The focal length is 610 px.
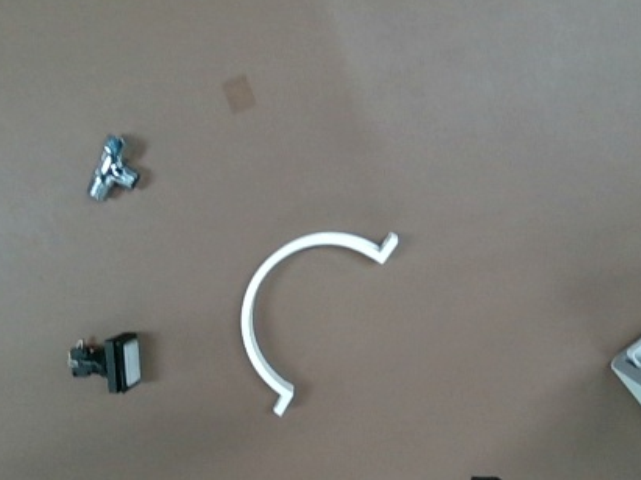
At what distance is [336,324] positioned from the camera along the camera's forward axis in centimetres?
56.6

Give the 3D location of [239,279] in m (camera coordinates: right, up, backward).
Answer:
(-0.075, -0.037, -0.563)

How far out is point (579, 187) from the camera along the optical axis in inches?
21.76

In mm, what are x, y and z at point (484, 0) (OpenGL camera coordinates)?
(146, 213, -541)

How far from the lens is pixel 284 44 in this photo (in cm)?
54.6

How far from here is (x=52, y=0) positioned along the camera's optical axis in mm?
545

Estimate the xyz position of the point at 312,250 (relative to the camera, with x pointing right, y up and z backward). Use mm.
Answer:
(-7, -10, -560)

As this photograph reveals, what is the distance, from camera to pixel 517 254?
0.559 metres

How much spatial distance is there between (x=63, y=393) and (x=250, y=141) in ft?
0.981

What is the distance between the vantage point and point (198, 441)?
576mm

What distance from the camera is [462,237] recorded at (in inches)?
21.96

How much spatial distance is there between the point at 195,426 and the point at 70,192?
0.814ft

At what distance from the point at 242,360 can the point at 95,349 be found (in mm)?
135

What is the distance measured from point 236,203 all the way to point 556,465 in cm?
39.8

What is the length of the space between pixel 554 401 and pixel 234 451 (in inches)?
12.27

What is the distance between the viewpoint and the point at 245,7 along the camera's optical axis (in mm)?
544

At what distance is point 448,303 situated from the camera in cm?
56.3

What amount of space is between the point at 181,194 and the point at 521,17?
344 mm
